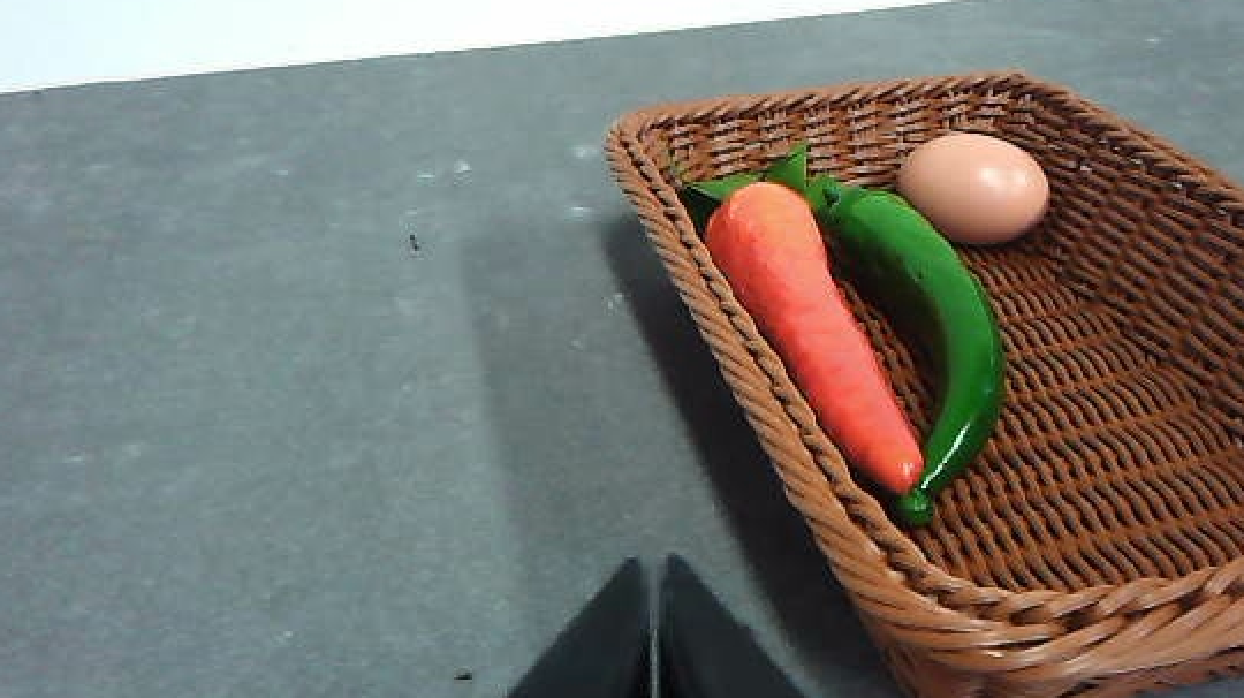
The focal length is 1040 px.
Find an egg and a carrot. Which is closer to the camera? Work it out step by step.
Egg: at (975, 185), depth ≈ 41.1 cm
Carrot: at (814, 328), depth ≈ 32.1 cm
Compare the depths: 32.1 < 41.1
Answer: carrot
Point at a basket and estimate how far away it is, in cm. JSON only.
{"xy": [1100, 611], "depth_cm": 19.4}
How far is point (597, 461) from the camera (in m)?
0.34
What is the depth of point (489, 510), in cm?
32.0
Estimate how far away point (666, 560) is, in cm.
29.9
